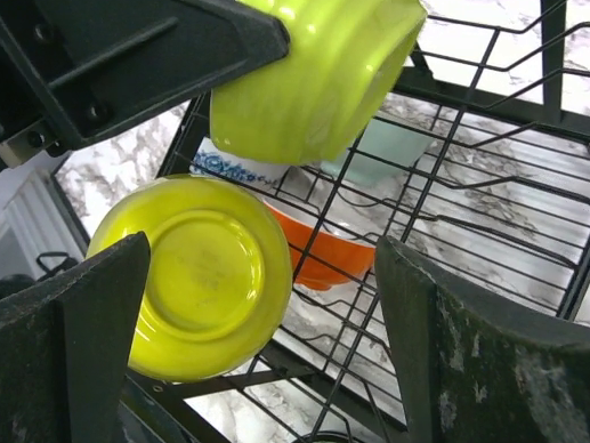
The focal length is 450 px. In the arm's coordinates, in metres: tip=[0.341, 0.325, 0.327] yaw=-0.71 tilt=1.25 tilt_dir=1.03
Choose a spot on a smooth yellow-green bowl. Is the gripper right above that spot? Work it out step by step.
Smooth yellow-green bowl: pixel (220, 274)
Where the gripper would land: (422, 306)
Error right in the picture ≈ -0.046 m
Error up in the picture ≈ 0.000 m
Picture right, in the arm's axes = (cos(yaw), sin(yaw)) = (cos(-0.71), sin(-0.71)) = (0.758, -0.652)
Picture up, in the arm's axes = (-sin(yaw), cos(yaw)) = (0.652, 0.758)
Move = error right · picture right + error up · picture up = -0.046 · (0.758, -0.652) + 0.000 · (0.652, 0.758) = (-0.035, 0.030) m
Goal = tip + move = (0.341, 0.325) + (-0.035, 0.030) = (0.306, 0.355) m
Length of the move = √((-0.035)² + 0.030²) = 0.046 m
Lined up (within 0.02 m)? 0.046 ≥ 0.02, so no
